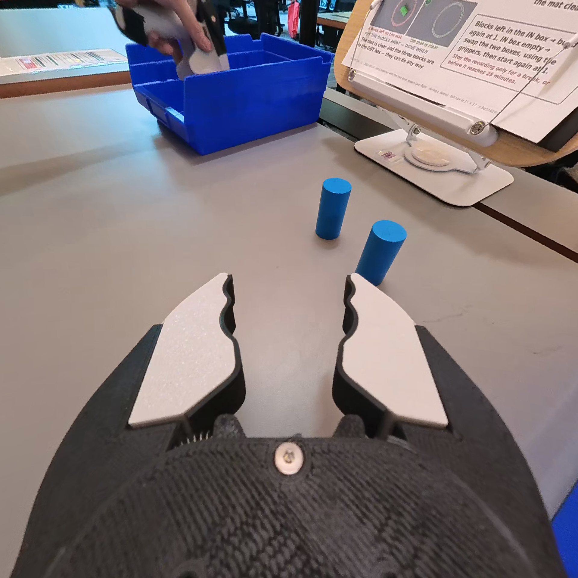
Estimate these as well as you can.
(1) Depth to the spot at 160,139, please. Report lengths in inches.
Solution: About 16.6 inches.
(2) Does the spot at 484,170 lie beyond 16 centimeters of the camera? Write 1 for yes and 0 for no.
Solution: 1
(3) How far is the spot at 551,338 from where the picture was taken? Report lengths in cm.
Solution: About 22.1 centimeters.
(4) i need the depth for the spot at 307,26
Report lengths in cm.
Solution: About 71.1 centimeters.
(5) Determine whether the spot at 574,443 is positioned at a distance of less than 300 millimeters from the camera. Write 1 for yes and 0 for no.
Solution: 1
